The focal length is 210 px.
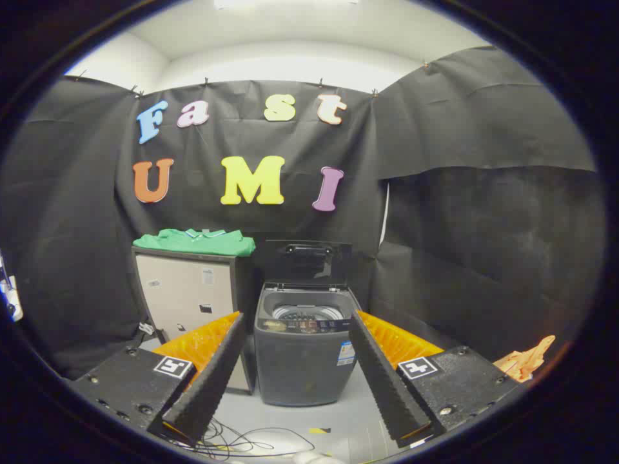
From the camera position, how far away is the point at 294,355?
2.154 ft

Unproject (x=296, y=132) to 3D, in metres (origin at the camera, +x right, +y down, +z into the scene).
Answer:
(-0.073, -0.685, 1.136)

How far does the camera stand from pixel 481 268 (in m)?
0.613

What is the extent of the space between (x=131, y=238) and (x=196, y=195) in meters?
0.604

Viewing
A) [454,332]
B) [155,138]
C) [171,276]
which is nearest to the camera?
[171,276]

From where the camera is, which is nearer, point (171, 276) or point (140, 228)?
point (171, 276)

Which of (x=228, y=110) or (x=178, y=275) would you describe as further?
(x=228, y=110)

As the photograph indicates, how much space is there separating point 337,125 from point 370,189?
51.2 cm

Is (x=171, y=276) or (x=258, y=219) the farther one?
(x=258, y=219)

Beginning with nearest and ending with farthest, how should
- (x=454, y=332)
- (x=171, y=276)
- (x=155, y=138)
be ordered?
(x=171, y=276)
(x=454, y=332)
(x=155, y=138)

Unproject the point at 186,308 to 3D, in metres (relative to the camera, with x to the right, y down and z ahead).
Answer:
(-0.422, 0.299, 0.596)

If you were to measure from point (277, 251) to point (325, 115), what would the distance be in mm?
990

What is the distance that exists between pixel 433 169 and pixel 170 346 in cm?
101.8

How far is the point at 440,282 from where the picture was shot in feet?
2.716

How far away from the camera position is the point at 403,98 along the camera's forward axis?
2.765 feet

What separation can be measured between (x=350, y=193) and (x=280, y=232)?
1.652 ft

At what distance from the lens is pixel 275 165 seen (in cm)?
113.9

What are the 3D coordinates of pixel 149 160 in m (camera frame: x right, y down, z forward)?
(-1.008, -0.546, 0.991)

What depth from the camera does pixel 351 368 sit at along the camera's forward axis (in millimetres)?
721

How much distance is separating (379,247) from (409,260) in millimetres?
261

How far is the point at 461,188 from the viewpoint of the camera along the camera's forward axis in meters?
0.697

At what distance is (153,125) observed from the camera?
938mm

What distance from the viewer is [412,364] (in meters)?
0.070
